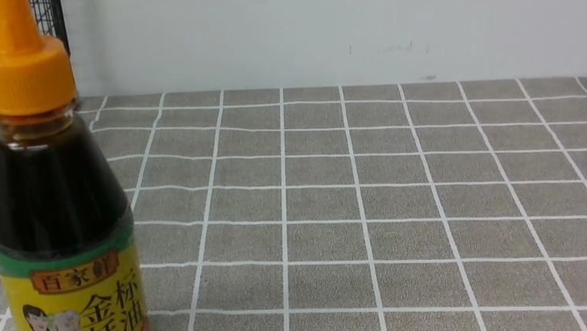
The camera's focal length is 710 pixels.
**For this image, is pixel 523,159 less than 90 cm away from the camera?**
yes

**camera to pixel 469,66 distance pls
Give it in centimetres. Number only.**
60.6

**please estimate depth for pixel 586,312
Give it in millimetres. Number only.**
365

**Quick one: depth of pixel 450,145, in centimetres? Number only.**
51.8

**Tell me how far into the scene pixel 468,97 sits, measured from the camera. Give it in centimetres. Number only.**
58.6

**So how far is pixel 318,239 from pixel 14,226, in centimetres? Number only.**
20.1

